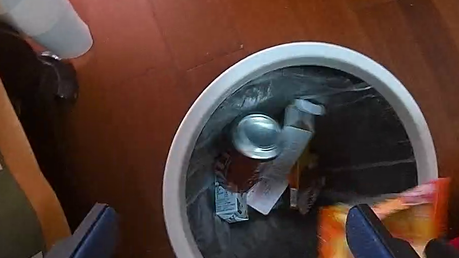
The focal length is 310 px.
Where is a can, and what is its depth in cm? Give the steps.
Pixel: (253, 142)
Edge pixels: (229, 136), (264, 164)
Span in pixels = √((264 − 229)² + (164 − 136)²) = 45 px
True span ≈ 4.9 cm
Distance = focal length × true span ÷ span in pixels = 310 × 4.9 ÷ 45 = 33.8 cm
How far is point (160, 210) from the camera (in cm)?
49.4
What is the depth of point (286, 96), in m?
0.337
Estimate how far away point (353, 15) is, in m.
0.570
